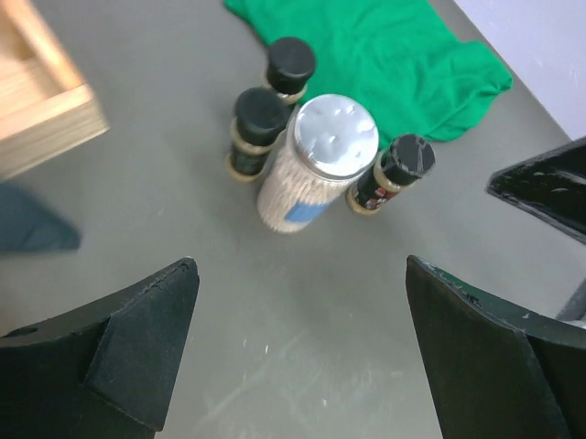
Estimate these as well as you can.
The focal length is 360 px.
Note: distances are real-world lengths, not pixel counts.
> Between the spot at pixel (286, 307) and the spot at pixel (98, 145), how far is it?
Roughly 23.2cm
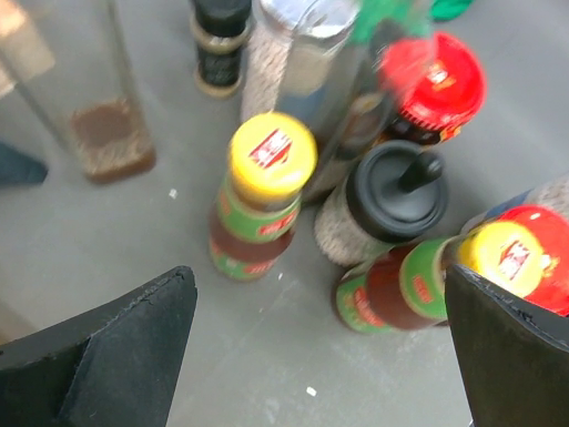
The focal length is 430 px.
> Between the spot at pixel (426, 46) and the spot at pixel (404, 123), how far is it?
Roughly 7.7cm
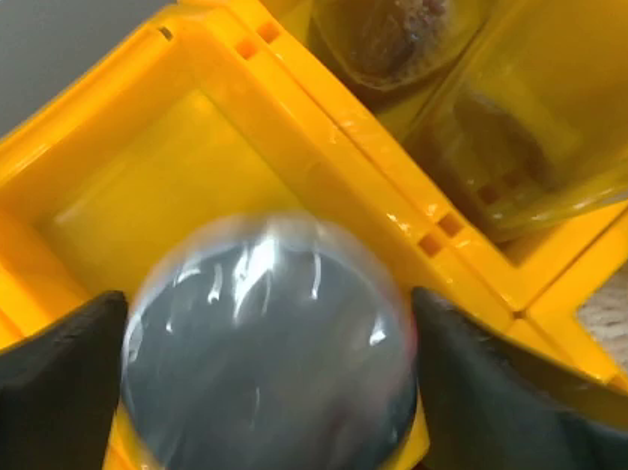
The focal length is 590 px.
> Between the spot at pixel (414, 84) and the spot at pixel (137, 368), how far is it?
Roughly 17.8cm
